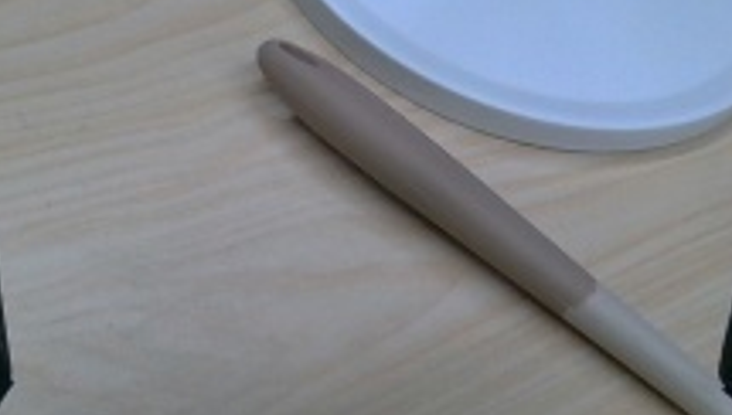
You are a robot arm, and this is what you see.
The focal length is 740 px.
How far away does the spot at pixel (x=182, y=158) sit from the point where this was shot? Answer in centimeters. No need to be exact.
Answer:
Close to 21 centimeters.
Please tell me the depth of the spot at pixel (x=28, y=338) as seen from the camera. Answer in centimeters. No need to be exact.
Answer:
It's 18 centimeters away.
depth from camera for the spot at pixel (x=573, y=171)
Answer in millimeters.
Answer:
Estimated at 243 millimeters.
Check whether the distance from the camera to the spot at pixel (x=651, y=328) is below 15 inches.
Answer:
yes
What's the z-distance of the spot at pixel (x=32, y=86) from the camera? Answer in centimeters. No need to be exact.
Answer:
It's 21 centimeters away.
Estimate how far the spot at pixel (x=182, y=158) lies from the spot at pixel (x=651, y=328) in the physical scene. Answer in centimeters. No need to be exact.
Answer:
14 centimeters
